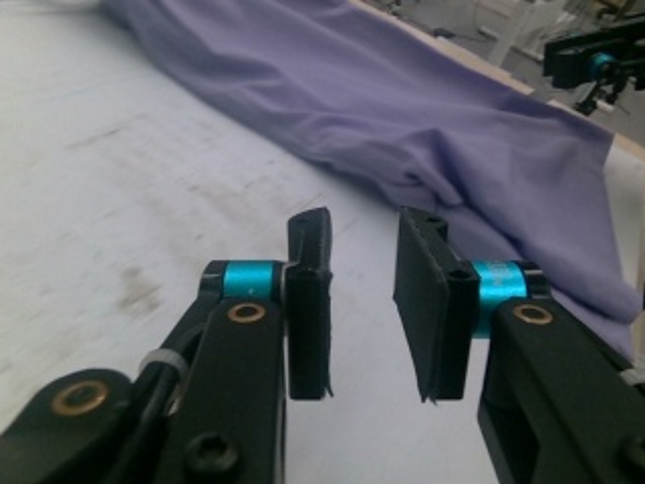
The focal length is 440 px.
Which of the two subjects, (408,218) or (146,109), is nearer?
(408,218)

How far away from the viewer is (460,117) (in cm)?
31.3

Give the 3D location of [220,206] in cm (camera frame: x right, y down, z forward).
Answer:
(-4.7, -1.6, 20.1)

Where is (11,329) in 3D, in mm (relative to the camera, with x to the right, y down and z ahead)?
(-98, 28, 137)

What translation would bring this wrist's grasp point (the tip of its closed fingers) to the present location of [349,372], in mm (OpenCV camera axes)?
(0, 40, 46)

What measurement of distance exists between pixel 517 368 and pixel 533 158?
268 millimetres

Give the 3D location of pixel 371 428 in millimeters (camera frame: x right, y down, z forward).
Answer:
(17, 63, 146)

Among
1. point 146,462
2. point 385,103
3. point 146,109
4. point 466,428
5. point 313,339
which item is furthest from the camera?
point 385,103

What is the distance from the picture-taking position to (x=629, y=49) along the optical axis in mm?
269

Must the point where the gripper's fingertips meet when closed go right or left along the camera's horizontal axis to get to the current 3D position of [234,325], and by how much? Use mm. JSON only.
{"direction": "left", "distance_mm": 24}

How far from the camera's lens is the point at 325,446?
0.138 m

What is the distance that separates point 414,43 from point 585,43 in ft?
0.409

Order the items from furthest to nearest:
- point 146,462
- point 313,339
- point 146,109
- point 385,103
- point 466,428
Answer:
1. point 385,103
2. point 146,109
3. point 466,428
4. point 313,339
5. point 146,462

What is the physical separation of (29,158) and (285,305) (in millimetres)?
169

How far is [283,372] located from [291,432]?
3.40 inches

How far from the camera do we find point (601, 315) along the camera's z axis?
0.710ft

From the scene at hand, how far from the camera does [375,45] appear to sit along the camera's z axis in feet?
1.156

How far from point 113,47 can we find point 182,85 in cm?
5.6

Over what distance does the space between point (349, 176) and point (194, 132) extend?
0.088 m

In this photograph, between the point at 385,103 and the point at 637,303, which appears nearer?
the point at 637,303

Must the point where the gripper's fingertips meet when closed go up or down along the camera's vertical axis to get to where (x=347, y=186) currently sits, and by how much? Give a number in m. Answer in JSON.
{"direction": "up", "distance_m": 0.038}

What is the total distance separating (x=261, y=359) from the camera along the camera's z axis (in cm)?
6.1

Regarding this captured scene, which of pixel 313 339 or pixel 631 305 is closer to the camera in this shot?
pixel 313 339

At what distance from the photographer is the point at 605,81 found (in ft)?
0.894

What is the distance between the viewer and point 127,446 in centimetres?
5.3

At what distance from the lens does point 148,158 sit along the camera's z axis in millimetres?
211

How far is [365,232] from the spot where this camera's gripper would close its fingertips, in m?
0.105
